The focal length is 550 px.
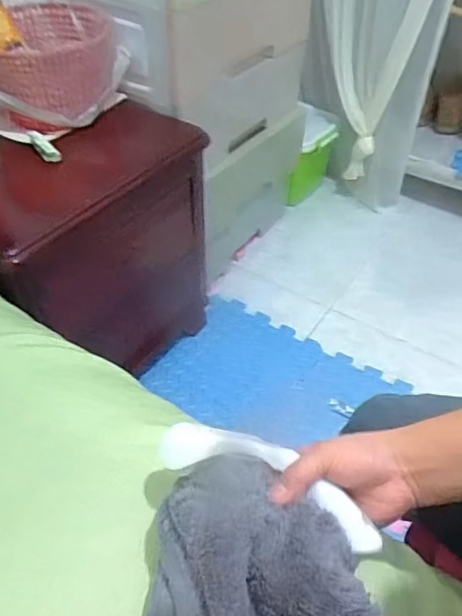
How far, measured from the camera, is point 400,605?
16.83 inches

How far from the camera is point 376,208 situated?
1.631m

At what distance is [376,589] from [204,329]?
0.842m

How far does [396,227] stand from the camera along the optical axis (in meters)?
1.572

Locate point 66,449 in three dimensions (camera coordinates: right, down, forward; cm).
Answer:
(-14.9, 12.8, 49.2)

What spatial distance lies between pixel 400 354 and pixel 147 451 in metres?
0.861

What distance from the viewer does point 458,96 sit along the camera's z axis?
5.101ft

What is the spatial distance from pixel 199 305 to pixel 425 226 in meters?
0.743

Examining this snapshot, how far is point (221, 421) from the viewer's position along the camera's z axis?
1069 mm

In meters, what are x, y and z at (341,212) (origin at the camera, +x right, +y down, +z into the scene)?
(0.315, -0.269, 1.597)

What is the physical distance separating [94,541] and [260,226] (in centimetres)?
115.5

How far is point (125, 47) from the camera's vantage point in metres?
0.957

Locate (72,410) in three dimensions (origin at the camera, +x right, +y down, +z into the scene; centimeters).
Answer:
(-15.4, 10.0, 52.8)

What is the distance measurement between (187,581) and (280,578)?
72mm

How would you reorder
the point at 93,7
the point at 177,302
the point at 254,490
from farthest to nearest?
the point at 177,302, the point at 93,7, the point at 254,490

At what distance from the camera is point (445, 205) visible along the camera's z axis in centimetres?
158.6

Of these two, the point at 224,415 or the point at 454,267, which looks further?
the point at 454,267

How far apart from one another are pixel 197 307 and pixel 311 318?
0.272m

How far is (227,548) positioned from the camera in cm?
35.6

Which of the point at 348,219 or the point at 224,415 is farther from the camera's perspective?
the point at 348,219

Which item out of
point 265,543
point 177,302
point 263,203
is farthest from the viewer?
point 263,203

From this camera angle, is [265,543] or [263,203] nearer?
[265,543]

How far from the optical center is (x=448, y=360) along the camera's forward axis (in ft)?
4.013
